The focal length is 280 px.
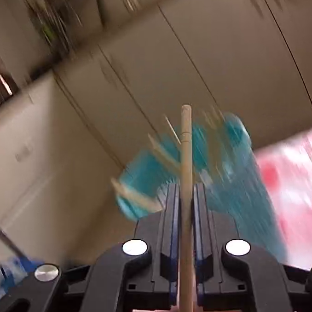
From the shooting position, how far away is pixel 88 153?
5.084 ft

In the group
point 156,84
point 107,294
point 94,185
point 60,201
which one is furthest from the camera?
point 94,185

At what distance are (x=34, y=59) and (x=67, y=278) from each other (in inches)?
86.74

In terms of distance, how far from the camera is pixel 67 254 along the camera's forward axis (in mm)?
1310

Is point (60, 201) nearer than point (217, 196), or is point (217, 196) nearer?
point (217, 196)

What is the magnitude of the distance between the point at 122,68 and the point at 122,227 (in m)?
0.76

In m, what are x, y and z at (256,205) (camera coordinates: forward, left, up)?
(0.226, -0.083, -0.043)

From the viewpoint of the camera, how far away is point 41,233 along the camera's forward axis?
1.24m

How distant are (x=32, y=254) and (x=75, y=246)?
9.77 inches

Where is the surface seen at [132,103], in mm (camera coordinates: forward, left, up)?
(1348, 116, 251)

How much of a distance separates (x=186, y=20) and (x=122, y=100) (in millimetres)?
533

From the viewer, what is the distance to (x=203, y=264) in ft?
0.27

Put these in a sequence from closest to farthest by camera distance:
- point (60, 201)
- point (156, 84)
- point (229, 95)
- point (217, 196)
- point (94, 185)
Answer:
1. point (217, 196)
2. point (229, 95)
3. point (156, 84)
4. point (60, 201)
5. point (94, 185)

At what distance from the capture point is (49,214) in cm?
129.2

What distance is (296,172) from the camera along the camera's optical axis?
367mm

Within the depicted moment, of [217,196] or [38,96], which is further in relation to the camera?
[38,96]

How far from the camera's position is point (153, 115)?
1.34 m

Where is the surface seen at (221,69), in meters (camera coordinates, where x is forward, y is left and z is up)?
(1.039, -0.250, 0.334)

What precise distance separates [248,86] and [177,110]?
35.2 centimetres

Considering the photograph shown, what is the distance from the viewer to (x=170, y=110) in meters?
1.28

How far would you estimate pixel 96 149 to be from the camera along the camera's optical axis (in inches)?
62.64

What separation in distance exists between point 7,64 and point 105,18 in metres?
0.80

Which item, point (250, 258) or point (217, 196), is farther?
point (217, 196)
